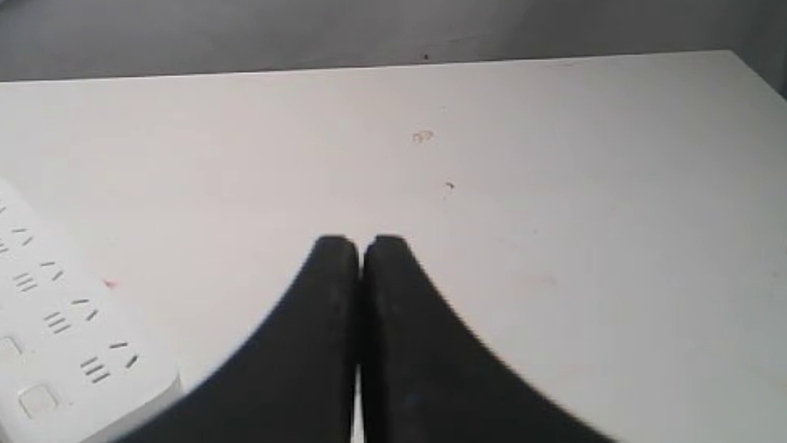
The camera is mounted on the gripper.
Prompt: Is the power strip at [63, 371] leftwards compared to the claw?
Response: yes

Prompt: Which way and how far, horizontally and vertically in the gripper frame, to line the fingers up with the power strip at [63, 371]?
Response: left: 125 millimeters; down: 155 millimeters

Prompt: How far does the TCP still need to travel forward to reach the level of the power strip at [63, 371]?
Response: 189 millimeters

